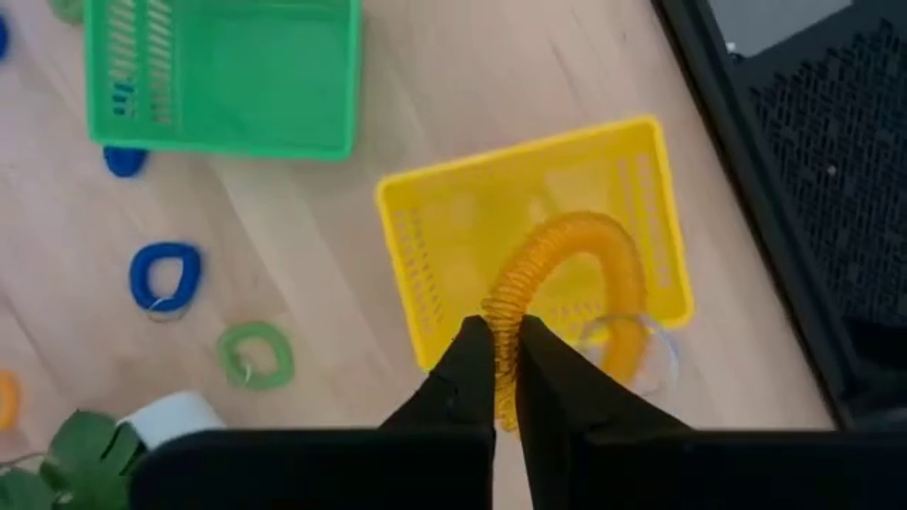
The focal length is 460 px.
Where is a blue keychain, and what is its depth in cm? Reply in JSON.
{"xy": [165, 250], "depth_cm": 31.8}
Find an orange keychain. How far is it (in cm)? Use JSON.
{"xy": [7, 380], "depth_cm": 34.1}
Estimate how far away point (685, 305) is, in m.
0.247
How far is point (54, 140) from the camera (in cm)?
31.8
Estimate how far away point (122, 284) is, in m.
0.328
